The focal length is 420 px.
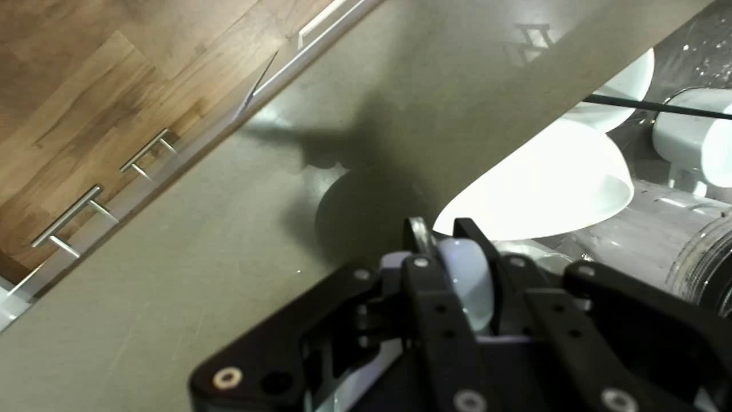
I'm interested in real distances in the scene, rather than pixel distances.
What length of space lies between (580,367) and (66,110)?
124.0cm

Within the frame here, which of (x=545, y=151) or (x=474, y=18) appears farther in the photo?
(x=545, y=151)

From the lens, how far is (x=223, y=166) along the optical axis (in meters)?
0.188

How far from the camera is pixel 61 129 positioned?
1.030 m

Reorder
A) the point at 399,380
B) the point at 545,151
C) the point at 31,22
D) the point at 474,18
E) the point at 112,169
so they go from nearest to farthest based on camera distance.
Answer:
the point at 399,380, the point at 474,18, the point at 545,151, the point at 31,22, the point at 112,169

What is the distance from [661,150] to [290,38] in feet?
2.763

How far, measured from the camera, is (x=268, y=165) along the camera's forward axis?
0.191m

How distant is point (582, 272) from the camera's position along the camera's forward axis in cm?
11.9

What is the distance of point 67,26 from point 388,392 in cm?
117.8

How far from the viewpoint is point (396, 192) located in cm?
20.6

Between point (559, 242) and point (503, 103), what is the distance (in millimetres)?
260

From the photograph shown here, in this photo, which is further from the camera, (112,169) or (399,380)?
(112,169)

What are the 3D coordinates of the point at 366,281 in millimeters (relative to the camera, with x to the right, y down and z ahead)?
(-1, 21, 117)

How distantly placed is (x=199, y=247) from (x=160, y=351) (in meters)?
0.068

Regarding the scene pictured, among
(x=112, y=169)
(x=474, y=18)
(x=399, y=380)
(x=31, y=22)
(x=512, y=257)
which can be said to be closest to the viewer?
(x=399, y=380)

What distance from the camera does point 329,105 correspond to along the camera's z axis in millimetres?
184

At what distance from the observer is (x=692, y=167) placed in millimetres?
395

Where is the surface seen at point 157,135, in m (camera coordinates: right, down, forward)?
(-0.539, -0.183, 1.072)

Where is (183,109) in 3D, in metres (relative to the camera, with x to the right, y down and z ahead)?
(-0.466, -0.246, 1.058)

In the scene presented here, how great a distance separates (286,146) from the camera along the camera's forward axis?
18.8cm

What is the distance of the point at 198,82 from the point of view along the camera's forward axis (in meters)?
1.036

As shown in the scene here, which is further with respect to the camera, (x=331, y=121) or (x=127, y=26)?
(x=127, y=26)

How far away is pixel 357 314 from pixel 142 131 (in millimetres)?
1131
